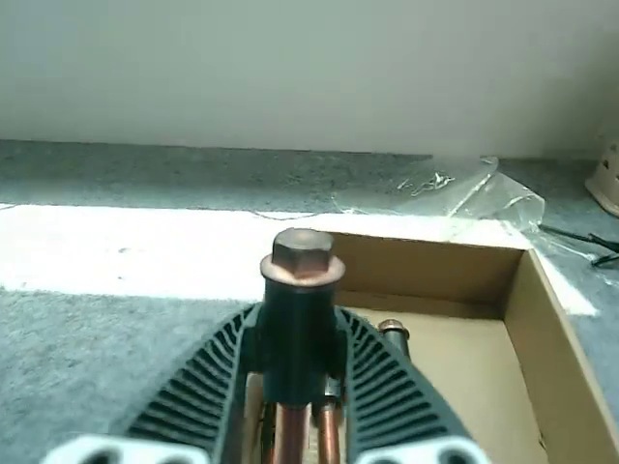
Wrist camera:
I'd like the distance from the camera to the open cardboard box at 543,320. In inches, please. 9.2 inches.
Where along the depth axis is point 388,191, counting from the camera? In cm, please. 40.6 centimeters.
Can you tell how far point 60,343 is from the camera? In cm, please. 25.1 centimeters.
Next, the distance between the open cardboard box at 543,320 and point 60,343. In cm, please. 26.9 centimeters.
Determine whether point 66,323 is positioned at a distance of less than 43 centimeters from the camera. Yes.
